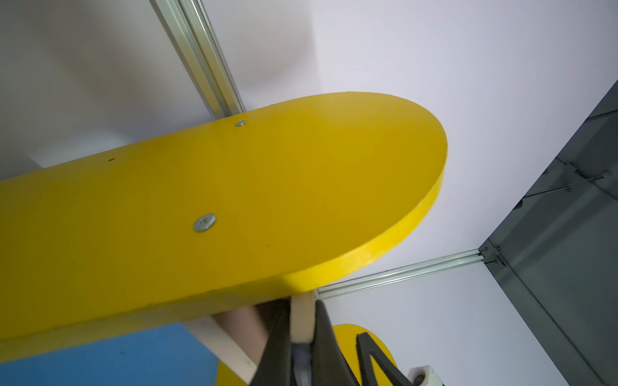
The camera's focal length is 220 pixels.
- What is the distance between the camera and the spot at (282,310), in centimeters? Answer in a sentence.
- The range from the camera to the spot at (282,310) is 8.6 centimetres.
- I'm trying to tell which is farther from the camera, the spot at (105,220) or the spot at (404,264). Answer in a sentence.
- In terms of distance to the camera, between the spot at (105,220) and the spot at (404,264) the larger belongs to the spot at (404,264).
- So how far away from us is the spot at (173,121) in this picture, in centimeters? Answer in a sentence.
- The spot at (173,121) appears at a camera distance of 27.0 centimetres.
